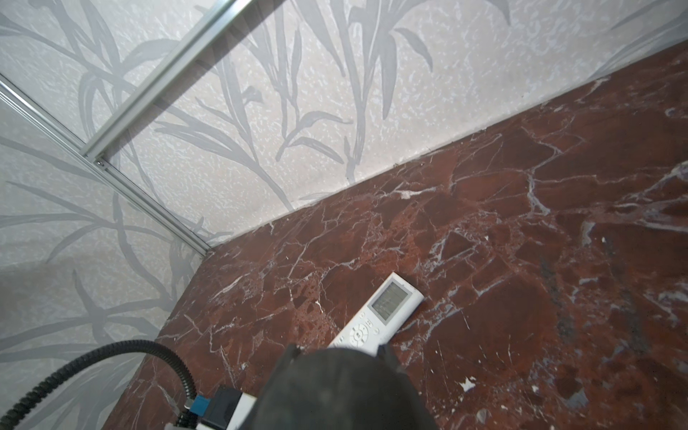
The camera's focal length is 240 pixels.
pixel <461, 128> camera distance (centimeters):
50.8
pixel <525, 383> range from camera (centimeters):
20.9
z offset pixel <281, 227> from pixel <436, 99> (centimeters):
15.8
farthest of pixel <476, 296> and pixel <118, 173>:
pixel <118, 173>
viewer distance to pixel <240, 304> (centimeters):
51.3
